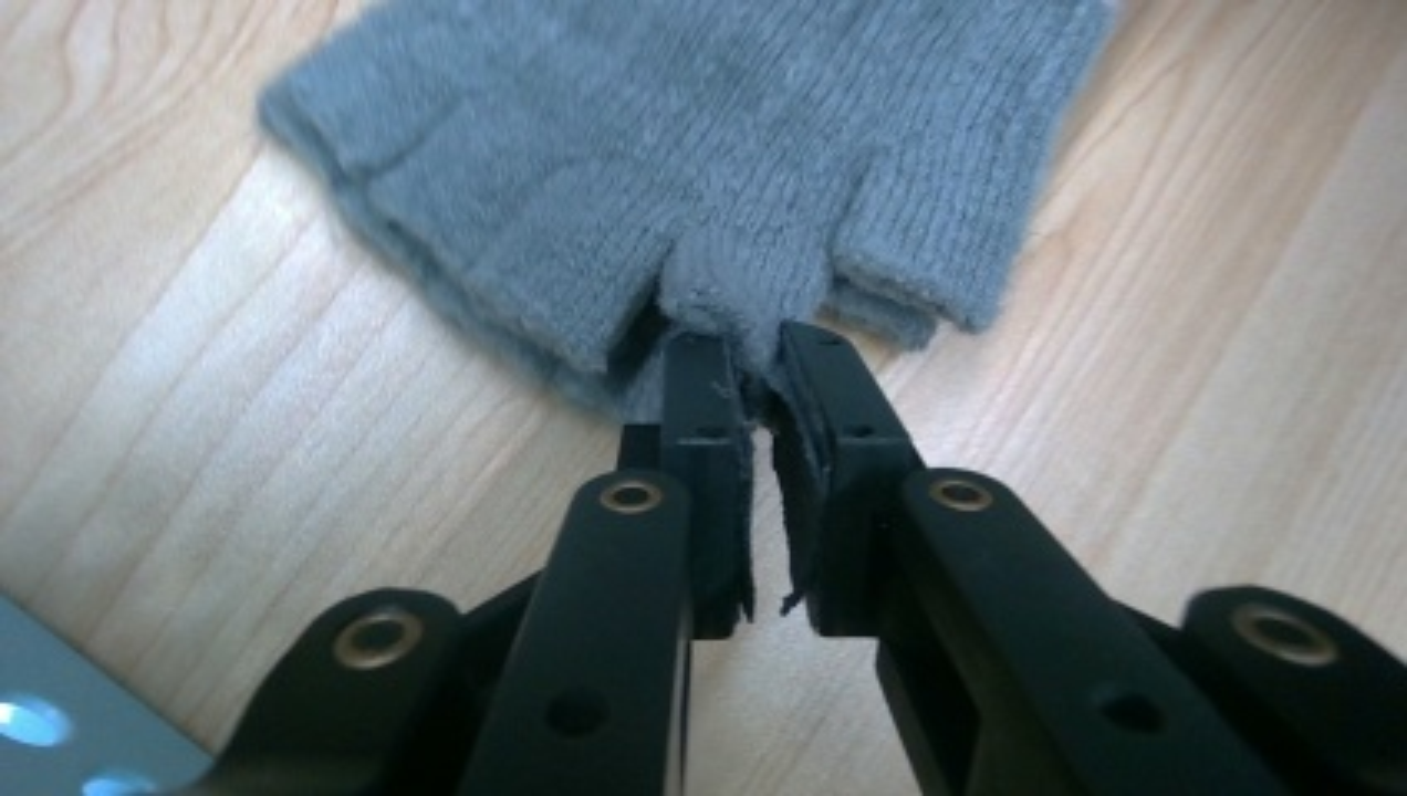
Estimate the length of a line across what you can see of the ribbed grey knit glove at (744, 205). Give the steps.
Actual span ~ 11.4 cm
Edges: (343, 205), (1027, 205)
Span in pixels = 1027 - 343 = 684 px
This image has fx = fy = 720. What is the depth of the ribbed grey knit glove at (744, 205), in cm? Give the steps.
Depth = focal length * actual span / span in pixels = 720 * 11.4 / 684 = 12.0 cm
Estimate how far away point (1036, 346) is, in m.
0.136
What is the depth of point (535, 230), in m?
0.105
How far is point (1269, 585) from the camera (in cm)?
13.2
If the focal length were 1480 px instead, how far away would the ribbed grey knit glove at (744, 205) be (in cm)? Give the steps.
Depth = focal length * actual span / span in pixels = 1480 * 11.4 / 684 = 24.7 cm
